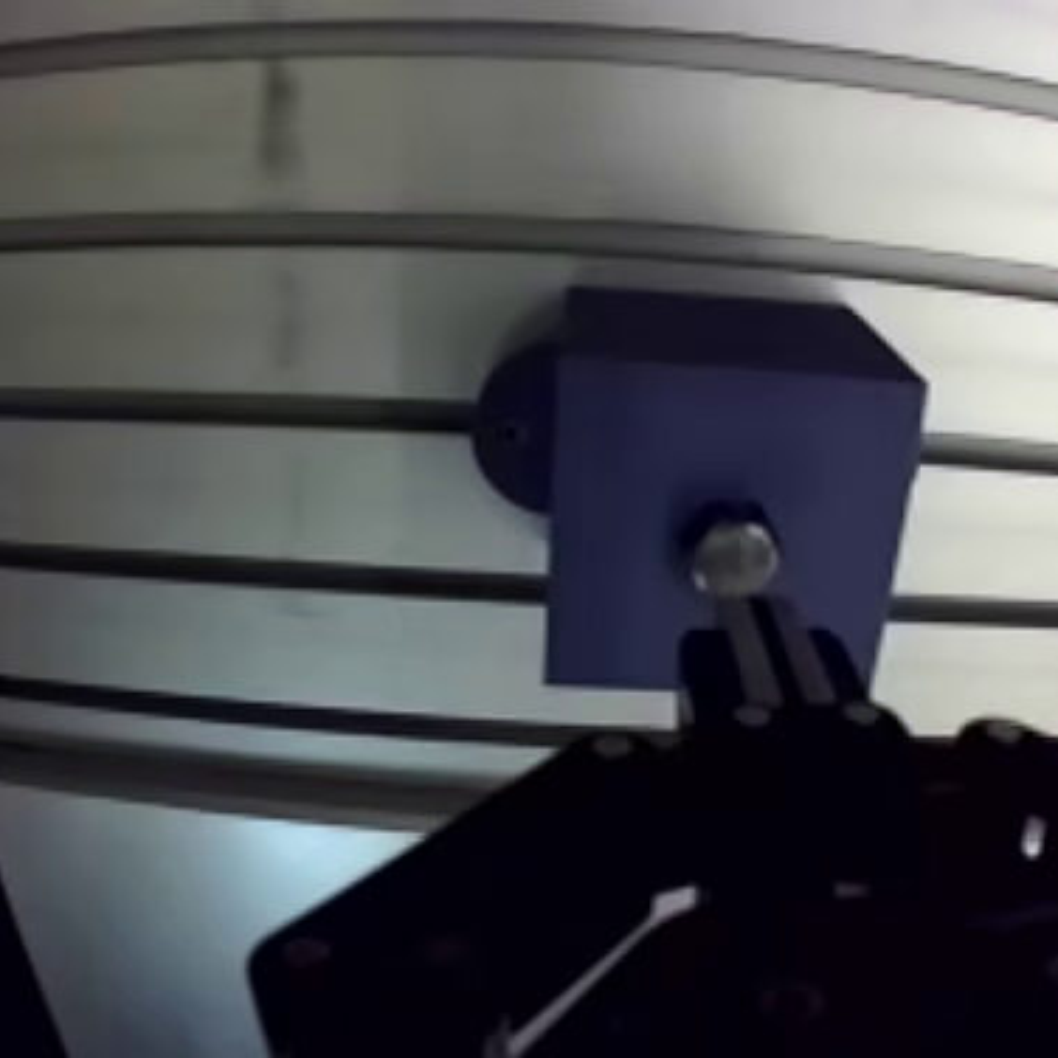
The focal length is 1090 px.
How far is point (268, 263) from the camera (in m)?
0.269
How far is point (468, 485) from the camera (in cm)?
29.5
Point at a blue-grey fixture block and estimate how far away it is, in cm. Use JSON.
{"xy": [733, 398], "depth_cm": 21.0}
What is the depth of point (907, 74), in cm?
25.2
